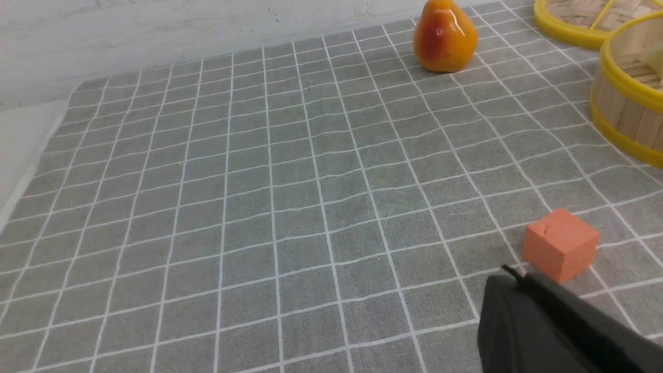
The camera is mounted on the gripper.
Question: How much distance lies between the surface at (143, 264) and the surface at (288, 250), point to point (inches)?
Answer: About 5.2 inches

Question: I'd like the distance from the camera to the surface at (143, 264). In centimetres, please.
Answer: About 42.1 centimetres

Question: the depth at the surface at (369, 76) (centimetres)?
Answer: About 63.9 centimetres

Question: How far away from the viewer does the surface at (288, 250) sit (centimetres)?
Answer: About 41.0 centimetres

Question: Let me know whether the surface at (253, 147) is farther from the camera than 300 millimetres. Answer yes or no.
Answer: Yes

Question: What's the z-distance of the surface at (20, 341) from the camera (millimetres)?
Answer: About 375 millimetres

